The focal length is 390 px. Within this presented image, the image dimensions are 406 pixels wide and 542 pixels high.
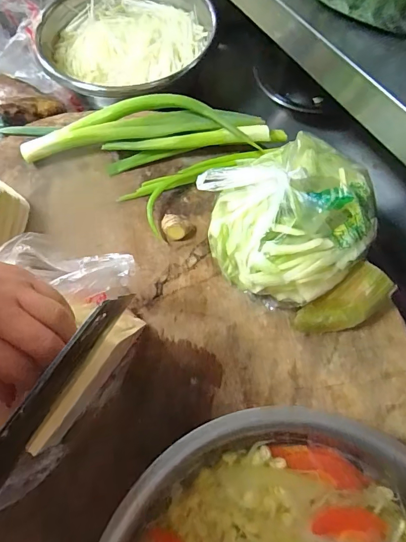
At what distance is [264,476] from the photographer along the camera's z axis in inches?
11.25

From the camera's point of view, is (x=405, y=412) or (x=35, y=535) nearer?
(x=35, y=535)

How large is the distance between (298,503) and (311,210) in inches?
8.11

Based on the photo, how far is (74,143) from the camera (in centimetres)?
40.7

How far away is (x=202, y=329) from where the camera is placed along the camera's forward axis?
363 millimetres

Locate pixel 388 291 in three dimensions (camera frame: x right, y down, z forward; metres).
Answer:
(0.151, 0.014, 0.340)

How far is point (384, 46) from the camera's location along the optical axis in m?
0.36

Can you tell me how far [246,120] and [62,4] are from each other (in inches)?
15.68

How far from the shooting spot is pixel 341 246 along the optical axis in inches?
12.84

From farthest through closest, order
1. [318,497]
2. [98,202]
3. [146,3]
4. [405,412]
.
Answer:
1. [146,3]
2. [98,202]
3. [405,412]
4. [318,497]

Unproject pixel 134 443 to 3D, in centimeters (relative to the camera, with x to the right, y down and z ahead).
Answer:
(-5.6, 13.3, 32.8)

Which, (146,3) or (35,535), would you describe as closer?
(35,535)

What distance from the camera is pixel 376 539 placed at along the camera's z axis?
0.27 m

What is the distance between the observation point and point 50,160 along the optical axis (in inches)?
16.93

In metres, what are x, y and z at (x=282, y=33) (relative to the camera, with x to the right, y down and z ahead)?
(0.116, -0.350, 0.543)

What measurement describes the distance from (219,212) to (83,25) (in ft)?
1.49

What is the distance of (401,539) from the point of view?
0.28 meters

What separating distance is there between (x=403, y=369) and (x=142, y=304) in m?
0.23

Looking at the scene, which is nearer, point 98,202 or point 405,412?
point 405,412

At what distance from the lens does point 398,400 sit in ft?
1.12

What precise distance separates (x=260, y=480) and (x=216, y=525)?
3.9 centimetres

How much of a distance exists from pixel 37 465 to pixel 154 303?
0.16m

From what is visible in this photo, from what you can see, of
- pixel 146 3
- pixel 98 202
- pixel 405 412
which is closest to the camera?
pixel 405 412
